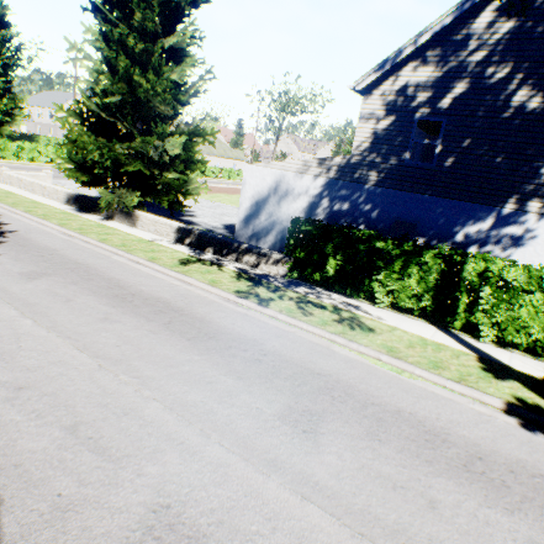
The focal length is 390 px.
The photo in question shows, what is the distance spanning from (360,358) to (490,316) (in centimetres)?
422

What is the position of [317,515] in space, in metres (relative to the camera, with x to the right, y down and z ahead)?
(0.51, 2.73, 4.53)

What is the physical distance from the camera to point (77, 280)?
10278mm

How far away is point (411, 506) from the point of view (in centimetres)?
487

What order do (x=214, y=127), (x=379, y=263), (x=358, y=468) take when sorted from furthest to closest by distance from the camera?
1. (x=214, y=127)
2. (x=379, y=263)
3. (x=358, y=468)

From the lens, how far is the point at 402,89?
44.8ft

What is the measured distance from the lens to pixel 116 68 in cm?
1555

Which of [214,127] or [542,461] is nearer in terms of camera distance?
[542,461]

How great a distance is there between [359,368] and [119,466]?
16.3 feet

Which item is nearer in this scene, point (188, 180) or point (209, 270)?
point (209, 270)

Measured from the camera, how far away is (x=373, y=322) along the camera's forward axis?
10495 mm

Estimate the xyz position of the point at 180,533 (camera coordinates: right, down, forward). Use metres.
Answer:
(-0.92, 2.62, 4.05)

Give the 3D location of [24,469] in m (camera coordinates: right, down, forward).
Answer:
(-2.77, 2.20, 4.48)

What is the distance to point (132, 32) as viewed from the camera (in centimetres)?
1575

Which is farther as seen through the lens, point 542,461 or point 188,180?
point 188,180

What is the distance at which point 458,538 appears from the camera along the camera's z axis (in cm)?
453

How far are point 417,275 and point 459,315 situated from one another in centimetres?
156

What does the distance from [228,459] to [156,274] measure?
25.2 feet

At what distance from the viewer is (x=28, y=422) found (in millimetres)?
5175

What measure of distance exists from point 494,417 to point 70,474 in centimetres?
678

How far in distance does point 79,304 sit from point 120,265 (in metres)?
3.31

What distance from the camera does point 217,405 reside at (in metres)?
6.17

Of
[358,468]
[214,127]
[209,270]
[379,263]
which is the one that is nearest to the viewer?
[358,468]
